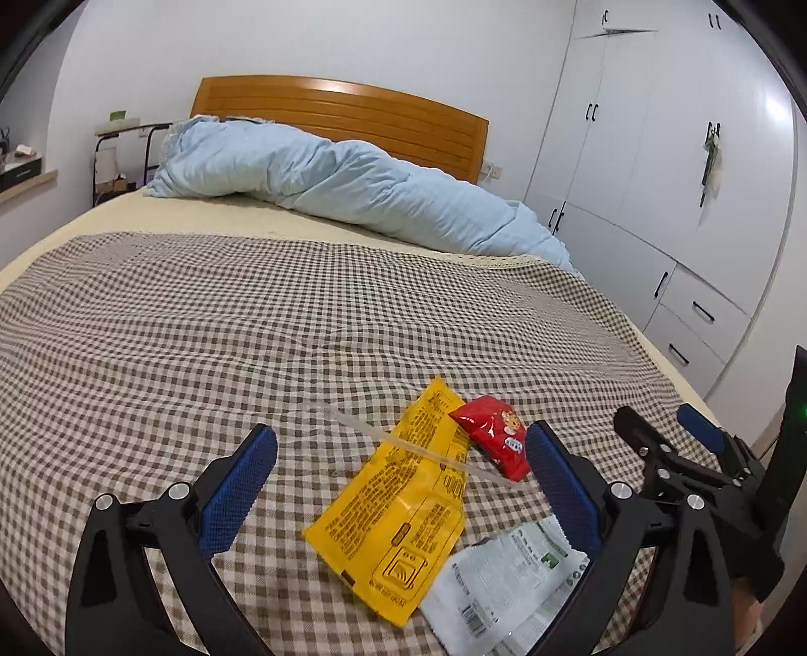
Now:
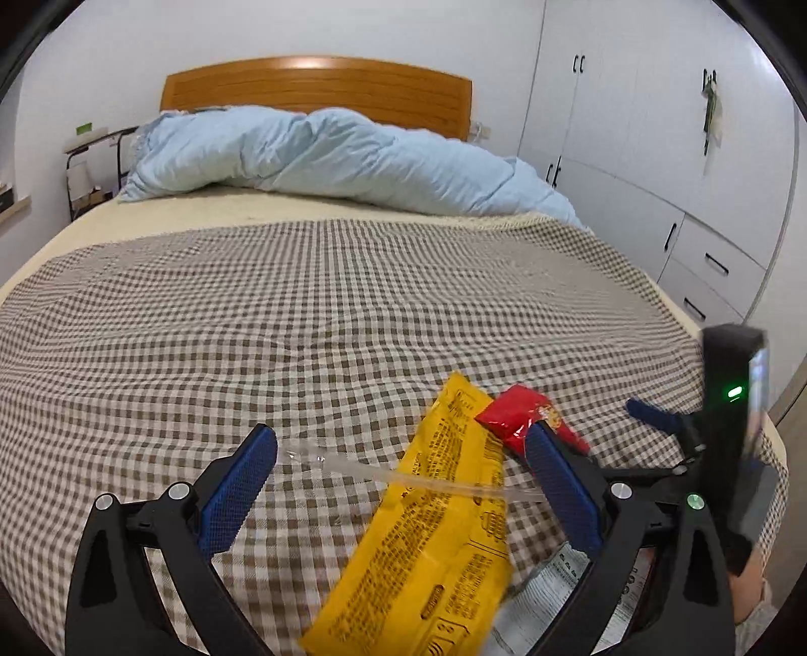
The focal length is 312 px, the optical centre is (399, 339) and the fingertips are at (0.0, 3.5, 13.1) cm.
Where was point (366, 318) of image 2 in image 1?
[370, 330]
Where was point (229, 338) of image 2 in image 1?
[256, 331]
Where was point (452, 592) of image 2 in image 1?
[417, 530]
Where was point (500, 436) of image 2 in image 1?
[468, 430]
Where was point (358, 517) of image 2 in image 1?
[350, 472]
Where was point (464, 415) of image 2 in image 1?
[441, 410]
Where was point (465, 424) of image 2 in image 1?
[440, 416]
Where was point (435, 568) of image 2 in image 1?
[406, 510]
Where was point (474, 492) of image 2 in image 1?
[441, 460]
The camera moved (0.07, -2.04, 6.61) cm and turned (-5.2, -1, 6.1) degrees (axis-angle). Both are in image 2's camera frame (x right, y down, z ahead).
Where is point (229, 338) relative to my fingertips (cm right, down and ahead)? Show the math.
In image 1: (256, 331)
Lens distortion: too large to triangulate
Estimated depth ≈ 25.8 cm
Right of the camera ≈ -15.7 cm
Down from the camera ≈ -0.1 cm
From the fingertips = (right, down, depth) − fingertips = (-15.7, -0.1, 25.8) − (0.0, 3.5, 13.1) = (-15.7, -3.6, 12.7) cm
Between the fingers? no
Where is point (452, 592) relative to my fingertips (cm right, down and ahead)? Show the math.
In image 1: (417, 530)
Lens distortion: too large to triangulate
Estimated depth ≈ 11.2 cm
Right of the camera ≈ 2.6 cm
Down from the camera ≈ 12.2 cm
From the fingertips = (right, down, depth) − fingertips = (2.6, 12.2, 11.2) − (0.0, 3.5, 13.1) = (2.6, 8.7, -1.9) cm
Between the fingers? no
